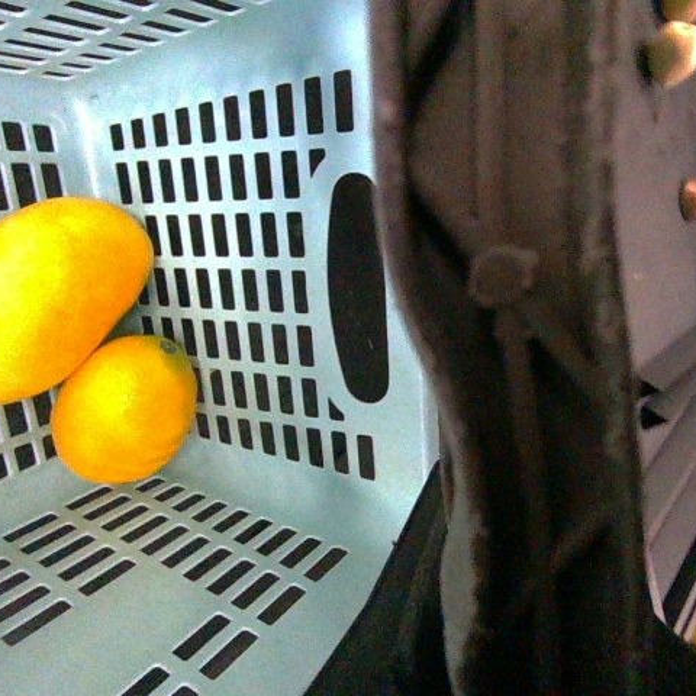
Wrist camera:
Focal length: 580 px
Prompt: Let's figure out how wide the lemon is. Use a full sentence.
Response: To grasp the lemon, the gripper must open about 8.1 centimeters.

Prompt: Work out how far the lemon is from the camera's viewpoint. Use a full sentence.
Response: The photo places the lemon at a depth of 28.2 centimeters.

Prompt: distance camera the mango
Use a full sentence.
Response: The distance from the camera to the mango is 24.7 centimeters.

